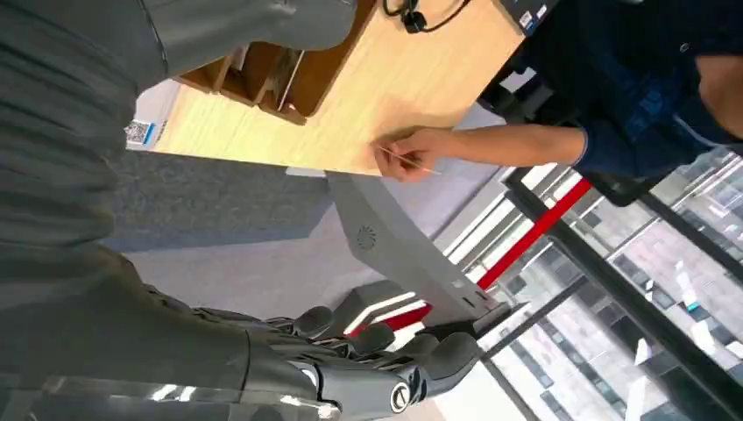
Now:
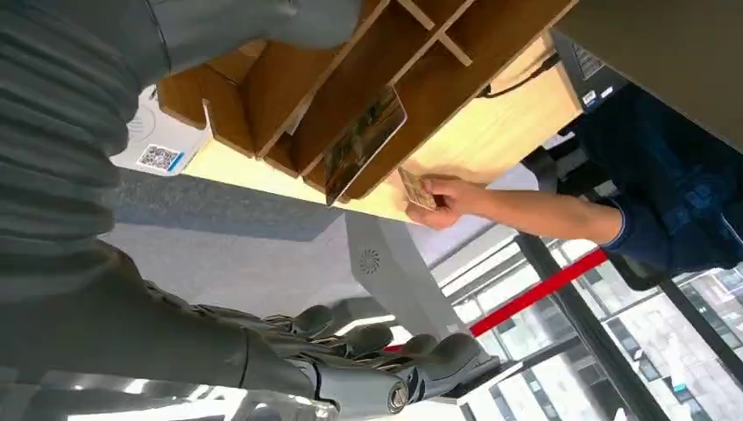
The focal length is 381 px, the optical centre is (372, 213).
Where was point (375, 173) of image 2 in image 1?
[319, 87]
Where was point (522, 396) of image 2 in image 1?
[547, 350]
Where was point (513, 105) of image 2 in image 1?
[455, 38]
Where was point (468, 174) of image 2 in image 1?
[430, 120]
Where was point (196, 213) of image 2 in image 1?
[190, 229]
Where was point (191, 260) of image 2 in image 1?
[195, 277]
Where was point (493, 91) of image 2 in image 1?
[430, 25]
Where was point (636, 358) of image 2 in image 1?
[648, 289]
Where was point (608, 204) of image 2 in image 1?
[570, 126]
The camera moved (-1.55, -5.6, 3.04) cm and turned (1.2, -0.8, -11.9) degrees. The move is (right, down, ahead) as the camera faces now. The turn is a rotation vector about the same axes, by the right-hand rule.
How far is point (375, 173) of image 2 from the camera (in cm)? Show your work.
Match in image 1: (319, 87)
Lens distortion: small
Corrected for the turn = (319, 87) rotated by (-1.2, 0.8, 11.9) degrees = (351, 88)
Shift in y = 88 - 173 = -85 px
Pixels from centre = 88 - 213 = -125 px
Depth = (focal length * move down - pixels from centre * move ahead) / shift = (381 * (-5.6) - (-125) * 3.04) / (-85) = (-2133.6 - (-380)) / (-85) = -1753.6 / (-85) = 20.6 cm
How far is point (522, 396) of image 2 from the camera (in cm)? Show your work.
Match in image 1: (547, 350)
Lens distortion: small
Corrected for the turn = (547, 350) rotated by (-1.2, 0.8, 11.9) degrees = (522, 394)
Shift in y = 394 - 396 = -2 px, too small to triangulate
Estimated depth ~ 334.7 cm
